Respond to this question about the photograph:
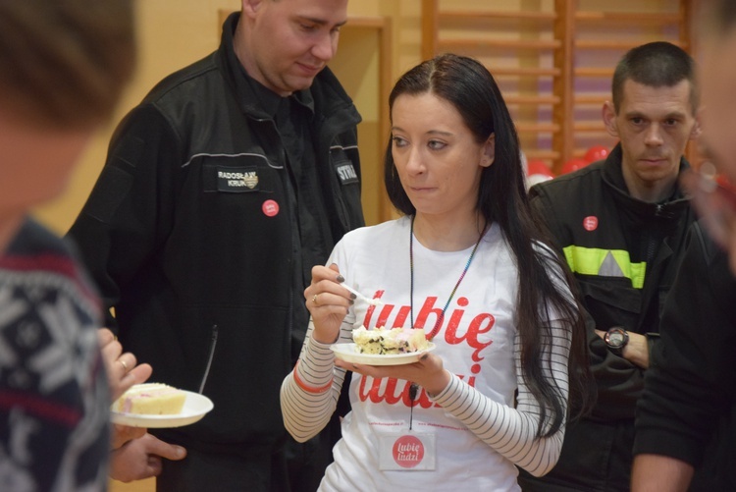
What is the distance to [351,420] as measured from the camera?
92.1 inches

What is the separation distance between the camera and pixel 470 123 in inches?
98.0

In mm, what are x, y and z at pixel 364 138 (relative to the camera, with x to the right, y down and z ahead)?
(-24, -738, 6527)

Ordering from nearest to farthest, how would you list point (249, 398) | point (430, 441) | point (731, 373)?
point (731, 373) → point (430, 441) → point (249, 398)

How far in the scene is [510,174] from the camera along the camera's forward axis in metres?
2.52

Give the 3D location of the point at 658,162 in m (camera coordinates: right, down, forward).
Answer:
(1.05, -0.30, 3.42)

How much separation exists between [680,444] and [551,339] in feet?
1.65

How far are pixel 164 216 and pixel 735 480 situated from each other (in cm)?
173

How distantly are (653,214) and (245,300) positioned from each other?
57.9 inches

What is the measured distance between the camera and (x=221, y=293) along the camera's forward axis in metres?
2.79

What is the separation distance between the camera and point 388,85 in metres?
6.38

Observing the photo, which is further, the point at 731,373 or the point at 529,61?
the point at 529,61

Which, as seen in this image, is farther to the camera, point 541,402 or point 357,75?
point 357,75

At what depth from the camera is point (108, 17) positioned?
573 millimetres

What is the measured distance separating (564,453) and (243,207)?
1.39 m

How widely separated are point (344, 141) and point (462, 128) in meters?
0.86

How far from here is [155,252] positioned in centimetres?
282

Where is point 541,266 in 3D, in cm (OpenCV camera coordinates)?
(44, 5, 239)

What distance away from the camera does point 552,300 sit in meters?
2.35

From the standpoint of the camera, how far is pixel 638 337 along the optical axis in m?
3.14

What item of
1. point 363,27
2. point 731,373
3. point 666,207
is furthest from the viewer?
point 363,27

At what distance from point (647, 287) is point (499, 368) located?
1.14 meters

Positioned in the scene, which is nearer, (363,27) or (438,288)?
(438,288)
